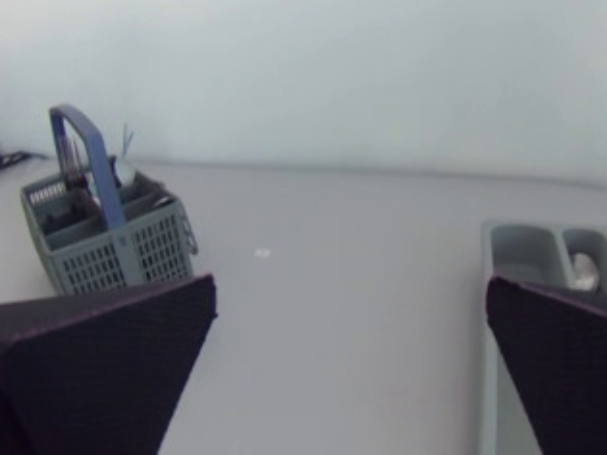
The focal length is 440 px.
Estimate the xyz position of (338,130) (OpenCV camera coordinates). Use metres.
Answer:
(0.059, -0.169, 0.747)

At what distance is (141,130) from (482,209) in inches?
26.67

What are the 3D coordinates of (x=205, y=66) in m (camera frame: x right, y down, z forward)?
(-0.186, -0.289, 0.754)

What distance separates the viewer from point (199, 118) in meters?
0.810

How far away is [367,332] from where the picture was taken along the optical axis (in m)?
0.419

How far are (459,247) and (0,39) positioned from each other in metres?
1.153

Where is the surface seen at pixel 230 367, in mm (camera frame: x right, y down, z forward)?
(-70, 130, 391)

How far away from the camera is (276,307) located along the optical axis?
464 mm

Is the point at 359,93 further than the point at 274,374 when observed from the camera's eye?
Yes

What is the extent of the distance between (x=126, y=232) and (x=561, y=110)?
664 millimetres

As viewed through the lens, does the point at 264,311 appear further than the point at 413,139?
No

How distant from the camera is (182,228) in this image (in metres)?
0.442

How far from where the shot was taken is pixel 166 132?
84.5cm

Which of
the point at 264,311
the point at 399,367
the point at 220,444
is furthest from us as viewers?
the point at 264,311

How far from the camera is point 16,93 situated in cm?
92.3

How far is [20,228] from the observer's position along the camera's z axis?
65.5 centimetres

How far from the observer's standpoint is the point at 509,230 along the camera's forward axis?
46.5 cm

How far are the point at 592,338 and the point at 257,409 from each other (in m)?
0.329

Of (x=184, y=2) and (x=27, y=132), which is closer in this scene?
(x=184, y=2)

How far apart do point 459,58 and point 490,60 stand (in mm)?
51

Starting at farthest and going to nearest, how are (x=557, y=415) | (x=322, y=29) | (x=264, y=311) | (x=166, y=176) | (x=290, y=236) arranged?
(x=166, y=176) → (x=322, y=29) → (x=290, y=236) → (x=264, y=311) → (x=557, y=415)

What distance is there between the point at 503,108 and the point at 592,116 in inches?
6.41

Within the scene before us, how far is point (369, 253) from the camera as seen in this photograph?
1.770 ft
